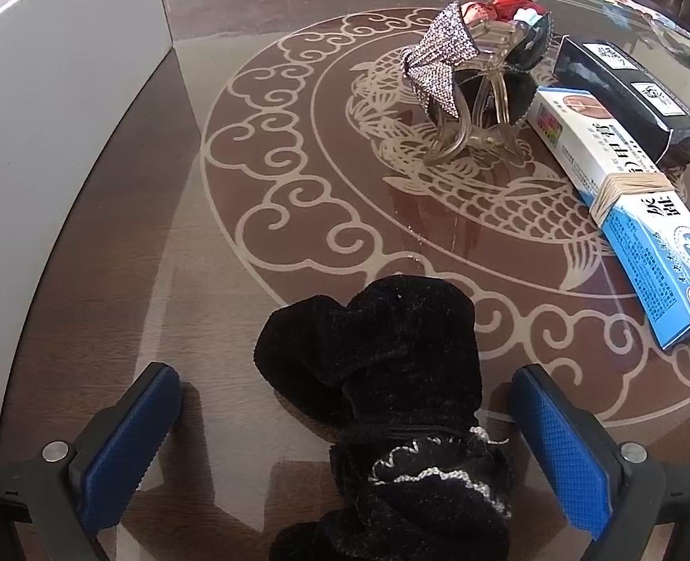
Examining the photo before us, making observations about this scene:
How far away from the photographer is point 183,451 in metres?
0.10

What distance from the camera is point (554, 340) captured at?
0.399 feet

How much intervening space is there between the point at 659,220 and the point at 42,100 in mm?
261

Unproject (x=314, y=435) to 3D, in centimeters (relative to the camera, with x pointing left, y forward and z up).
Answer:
(0.9, 10.8, -4.5)

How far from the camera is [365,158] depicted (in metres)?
0.17

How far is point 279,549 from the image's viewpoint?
0.09 m

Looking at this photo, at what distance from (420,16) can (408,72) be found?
6.66 inches

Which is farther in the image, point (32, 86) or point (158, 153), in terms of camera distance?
point (158, 153)

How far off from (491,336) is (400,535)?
0.249 ft

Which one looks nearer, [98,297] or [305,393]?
[305,393]

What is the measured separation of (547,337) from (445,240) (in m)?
0.05

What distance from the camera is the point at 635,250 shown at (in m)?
0.12

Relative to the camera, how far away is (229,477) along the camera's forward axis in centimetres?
10.1

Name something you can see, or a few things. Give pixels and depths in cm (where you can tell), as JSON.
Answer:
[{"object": "black box", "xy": [626, 101], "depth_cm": 16.4}, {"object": "blue-and-white box", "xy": [633, 203], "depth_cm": 12.1}, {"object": "black velvet hair scrunchie", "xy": [397, 426], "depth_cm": 8.2}, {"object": "grey panel", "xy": [2, 133]}]

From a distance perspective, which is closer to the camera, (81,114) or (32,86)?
(32,86)

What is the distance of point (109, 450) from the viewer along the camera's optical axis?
68 millimetres

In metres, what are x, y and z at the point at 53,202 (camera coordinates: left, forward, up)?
(0.130, 0.137, 0.032)

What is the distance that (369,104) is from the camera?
0.616 ft
